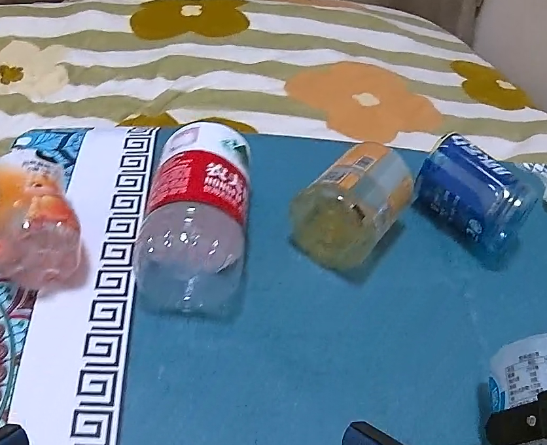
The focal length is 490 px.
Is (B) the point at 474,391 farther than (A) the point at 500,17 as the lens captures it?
No

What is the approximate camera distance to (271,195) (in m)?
0.368

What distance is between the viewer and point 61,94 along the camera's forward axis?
80.6 centimetres

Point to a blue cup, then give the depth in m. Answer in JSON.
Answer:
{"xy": [474, 193], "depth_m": 0.337}

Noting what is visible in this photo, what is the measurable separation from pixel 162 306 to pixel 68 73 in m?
0.747

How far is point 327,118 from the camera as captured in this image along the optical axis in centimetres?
81.1

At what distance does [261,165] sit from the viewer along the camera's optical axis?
39.5cm

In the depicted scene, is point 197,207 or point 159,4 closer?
point 197,207

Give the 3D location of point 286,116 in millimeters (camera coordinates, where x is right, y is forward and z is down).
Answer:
(25, 794, -174)

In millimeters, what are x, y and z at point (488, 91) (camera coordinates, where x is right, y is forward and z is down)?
(477, 979, -301)

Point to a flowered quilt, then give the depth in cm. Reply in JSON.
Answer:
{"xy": [130, 53], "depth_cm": 91.0}

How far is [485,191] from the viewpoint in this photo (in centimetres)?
33.2

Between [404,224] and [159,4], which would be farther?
[159,4]

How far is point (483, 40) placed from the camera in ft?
4.411

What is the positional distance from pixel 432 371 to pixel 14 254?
25.7cm

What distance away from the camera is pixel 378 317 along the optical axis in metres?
0.300

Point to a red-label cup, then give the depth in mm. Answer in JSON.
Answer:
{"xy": [195, 220], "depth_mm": 264}

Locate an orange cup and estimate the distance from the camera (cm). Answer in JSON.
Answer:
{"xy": [35, 229], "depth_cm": 24.7}

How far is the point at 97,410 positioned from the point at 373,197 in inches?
8.04

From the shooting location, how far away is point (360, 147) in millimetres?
336

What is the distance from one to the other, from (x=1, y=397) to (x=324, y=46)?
3.060 feet

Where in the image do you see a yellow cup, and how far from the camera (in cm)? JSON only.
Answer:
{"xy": [351, 204], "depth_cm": 28.8}
